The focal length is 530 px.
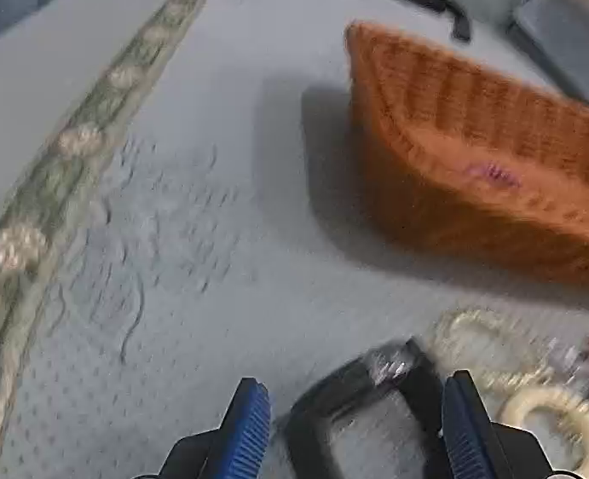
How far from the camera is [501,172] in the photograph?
354 millimetres

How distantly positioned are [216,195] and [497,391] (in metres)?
0.160

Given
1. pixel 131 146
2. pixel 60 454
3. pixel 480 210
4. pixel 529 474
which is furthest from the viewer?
pixel 131 146

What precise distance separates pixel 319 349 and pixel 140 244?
87 millimetres

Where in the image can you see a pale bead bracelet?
(476, 337)

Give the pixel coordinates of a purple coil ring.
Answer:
(489, 175)

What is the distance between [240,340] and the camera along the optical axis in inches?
7.65

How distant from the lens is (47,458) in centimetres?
13.8

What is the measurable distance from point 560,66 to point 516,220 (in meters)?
0.815

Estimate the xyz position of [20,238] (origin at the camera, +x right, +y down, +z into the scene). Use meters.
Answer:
(-0.117, -0.002, 0.201)

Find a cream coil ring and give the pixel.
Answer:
(552, 428)

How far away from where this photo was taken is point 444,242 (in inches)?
10.04

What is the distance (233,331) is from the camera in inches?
7.74

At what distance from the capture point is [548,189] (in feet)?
1.192

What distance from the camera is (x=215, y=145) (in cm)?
29.0

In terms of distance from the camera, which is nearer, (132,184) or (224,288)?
(224,288)

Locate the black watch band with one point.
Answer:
[375,463]

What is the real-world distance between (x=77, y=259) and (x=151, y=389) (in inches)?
2.65

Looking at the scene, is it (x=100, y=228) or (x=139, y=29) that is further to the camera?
(x=139, y=29)

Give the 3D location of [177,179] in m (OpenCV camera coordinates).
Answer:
(-0.059, -0.030, 0.257)

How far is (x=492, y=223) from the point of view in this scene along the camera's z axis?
23.1 centimetres
